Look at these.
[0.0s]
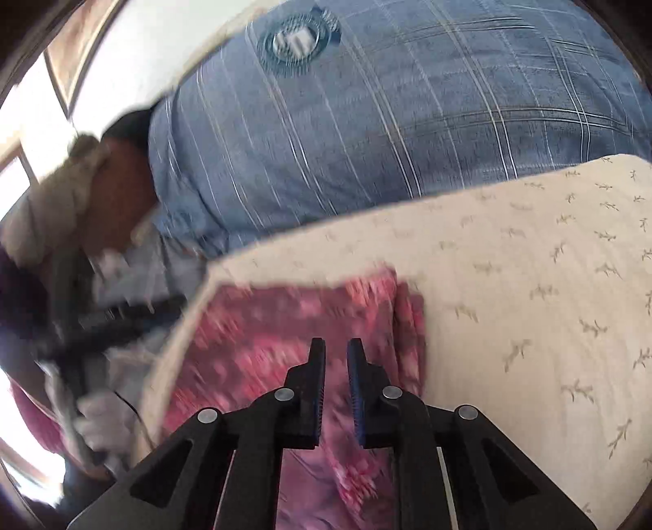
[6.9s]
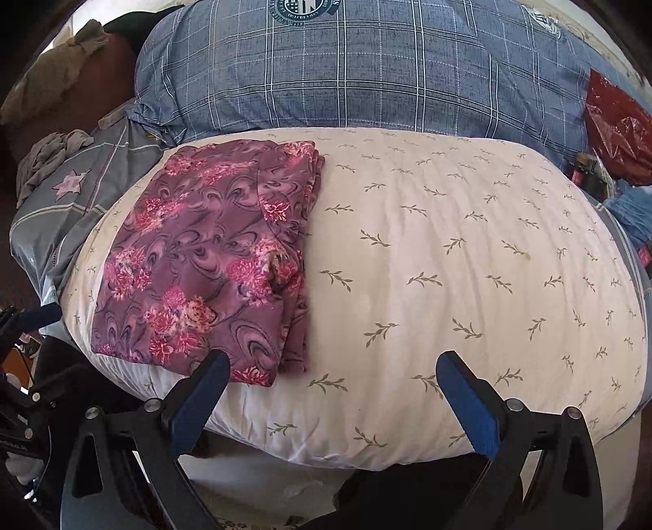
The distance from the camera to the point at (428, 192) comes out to 24.7 cm.
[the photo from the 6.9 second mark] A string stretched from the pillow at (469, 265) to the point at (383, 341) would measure 10.3 cm.
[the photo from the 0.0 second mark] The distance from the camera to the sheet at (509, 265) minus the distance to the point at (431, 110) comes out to -11.7 cm.
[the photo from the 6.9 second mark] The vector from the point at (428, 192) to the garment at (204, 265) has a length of 23.1 cm.
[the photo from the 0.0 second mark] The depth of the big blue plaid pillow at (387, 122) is 30.6 cm.
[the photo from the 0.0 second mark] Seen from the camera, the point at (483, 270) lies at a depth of 16.7 cm.
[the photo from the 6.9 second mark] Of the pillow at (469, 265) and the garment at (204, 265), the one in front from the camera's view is the garment.
